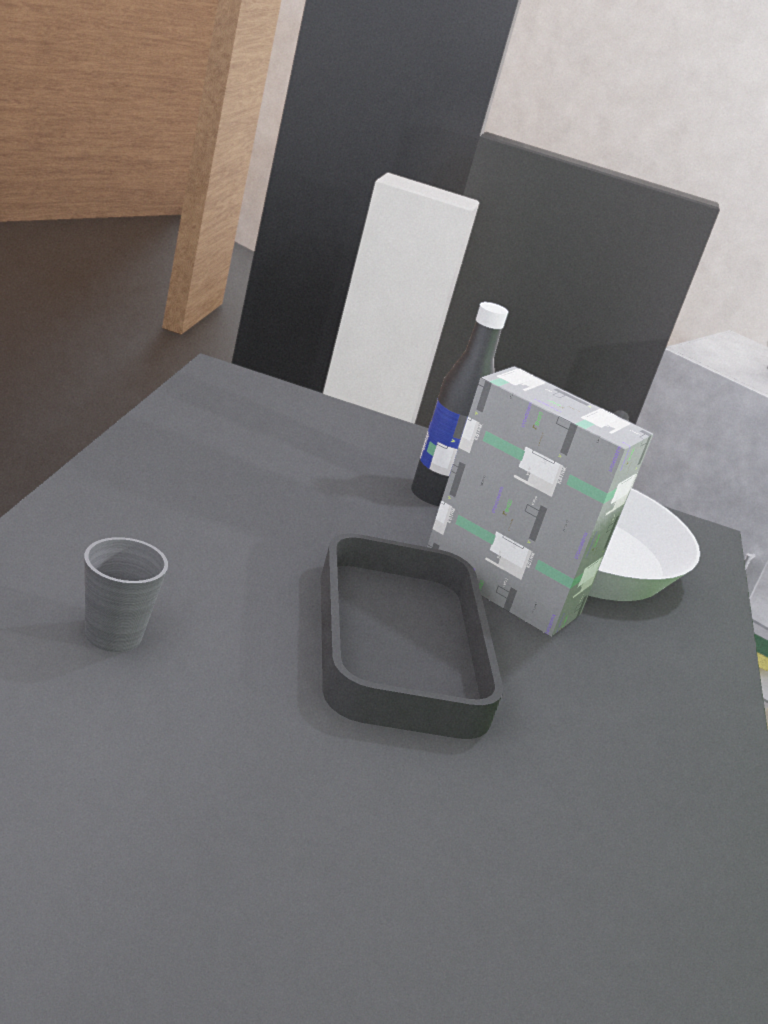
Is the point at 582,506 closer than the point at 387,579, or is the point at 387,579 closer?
the point at 582,506

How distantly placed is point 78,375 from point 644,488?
167.6 centimetres

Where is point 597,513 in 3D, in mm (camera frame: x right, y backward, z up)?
(197, -1058, -1)

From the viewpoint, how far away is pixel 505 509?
111.4cm

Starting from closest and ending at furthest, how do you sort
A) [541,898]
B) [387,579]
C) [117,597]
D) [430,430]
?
1. [541,898]
2. [117,597]
3. [387,579]
4. [430,430]

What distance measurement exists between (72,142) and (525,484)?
371.1cm

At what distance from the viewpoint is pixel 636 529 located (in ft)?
4.456

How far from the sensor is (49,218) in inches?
172.46

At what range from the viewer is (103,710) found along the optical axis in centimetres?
87.0

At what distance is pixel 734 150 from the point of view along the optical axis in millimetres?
3382

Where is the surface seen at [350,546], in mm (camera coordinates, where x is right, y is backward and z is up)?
(-33, -1125, -34)

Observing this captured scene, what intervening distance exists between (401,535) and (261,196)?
11.951ft

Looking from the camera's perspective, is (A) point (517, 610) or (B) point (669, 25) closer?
(A) point (517, 610)

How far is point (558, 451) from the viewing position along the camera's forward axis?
106.5cm

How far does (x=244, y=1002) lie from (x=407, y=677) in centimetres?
36.6

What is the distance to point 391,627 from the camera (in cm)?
106.1

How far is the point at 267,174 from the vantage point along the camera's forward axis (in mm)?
4548
